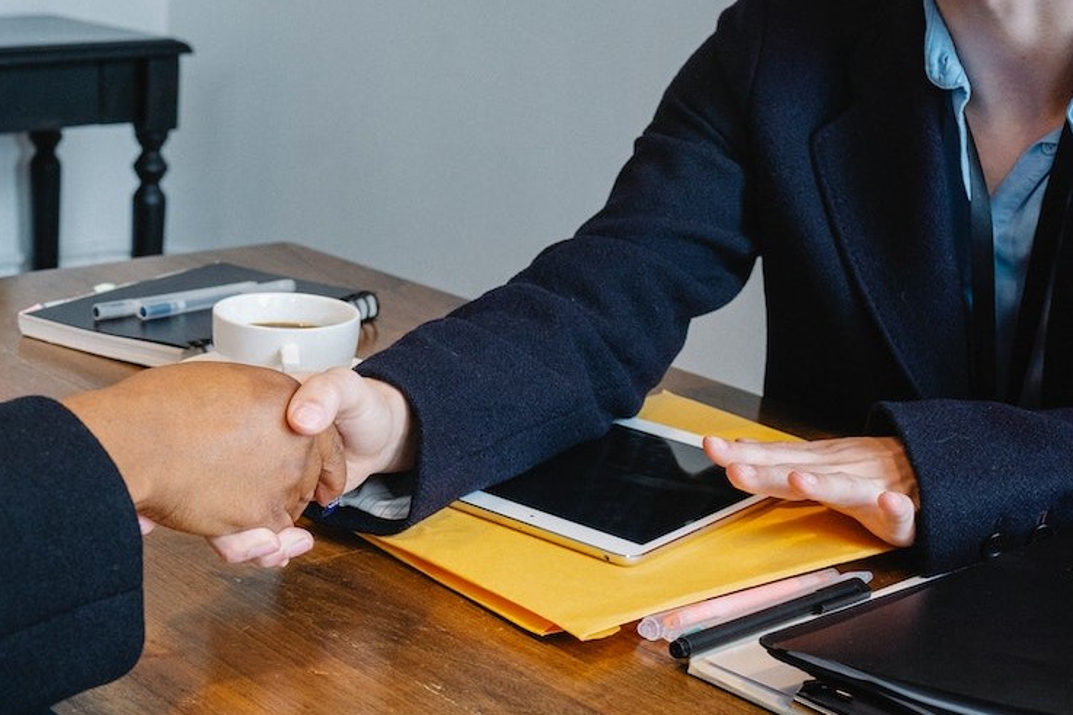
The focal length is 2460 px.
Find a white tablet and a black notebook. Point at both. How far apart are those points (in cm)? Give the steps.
White tablet: pixel (618, 492), depth ≈ 134.2 cm
Black notebook: pixel (160, 331), depth ≈ 162.6 cm
Offset in the image plane ≈ 28.1 cm
Depth offset = 162.6 − 134.2 = 28.4 cm
Total distance = √(offset in the image plane² + depth offset²) = √(28.1² + 28.4²) = 40.0 cm
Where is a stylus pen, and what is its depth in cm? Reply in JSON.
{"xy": [181, 300], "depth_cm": 168.3}
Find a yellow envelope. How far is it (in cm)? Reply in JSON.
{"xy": [648, 583], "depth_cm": 123.6}
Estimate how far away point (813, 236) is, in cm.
156.5
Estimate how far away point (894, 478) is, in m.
1.318
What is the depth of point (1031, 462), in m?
1.299
